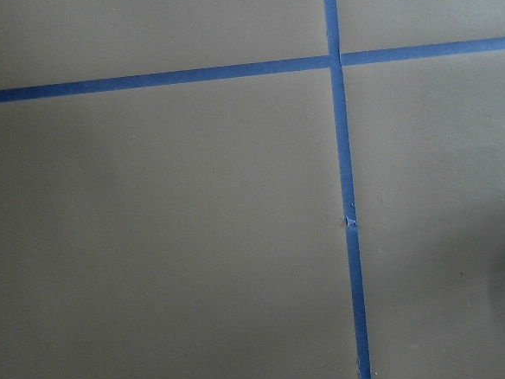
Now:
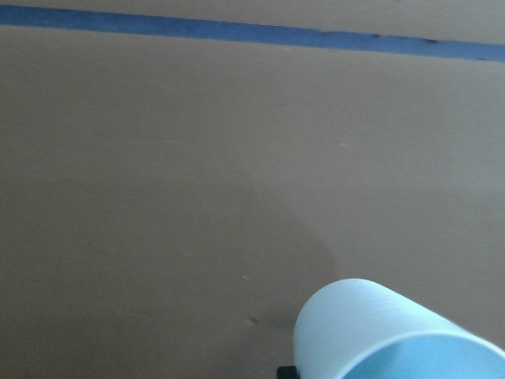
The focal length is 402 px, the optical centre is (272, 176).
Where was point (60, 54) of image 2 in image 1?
[459, 69]
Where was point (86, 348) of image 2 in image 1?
[490, 254]
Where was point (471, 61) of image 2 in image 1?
out of view
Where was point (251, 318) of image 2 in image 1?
out of view
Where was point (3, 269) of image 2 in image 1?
[437, 208]
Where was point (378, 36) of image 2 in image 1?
out of view
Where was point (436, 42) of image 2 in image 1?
out of view
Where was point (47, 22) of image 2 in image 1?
[450, 51]
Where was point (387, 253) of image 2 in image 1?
out of view
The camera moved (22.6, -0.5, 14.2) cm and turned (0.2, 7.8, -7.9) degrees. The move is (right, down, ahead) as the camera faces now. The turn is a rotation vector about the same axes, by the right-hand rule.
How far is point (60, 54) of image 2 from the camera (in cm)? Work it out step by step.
Match in image 1: (459, 69)
Lens distortion: small
Without the rotation = (459, 69) rotated by (-0.2, -7.8, 7.9) degrees = (408, 98)
Parallax in x = 408 - 60 = 348 px
Pixels from centre = 408 - 272 = 136 px
Depth = (focal length * move right - pixels from centre * move ahead) / parallax = (402 * 22.6 - 136 * 14.2) / 348 = (9085.2 - 1931.2) / 348 = 7154 / 348 = 20.6 cm
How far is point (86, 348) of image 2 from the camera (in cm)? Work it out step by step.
Match in image 1: (490, 254)
Lens distortion: small
Without the rotation = (490, 254) rotated by (-0.2, -7.8, 7.9) degrees = (412, 275)
Parallax in x = 412 - 86 = 326 px
Pixels from centre = 412 - 272 = 140 px
Depth = (focal length * move right - pixels from centre * move ahead) / parallax = (402 * 22.6 - 140 * 14.2) / 326 = (9085.2 - 1988) / 326 = 7097.2 / 326 = 21.8 cm
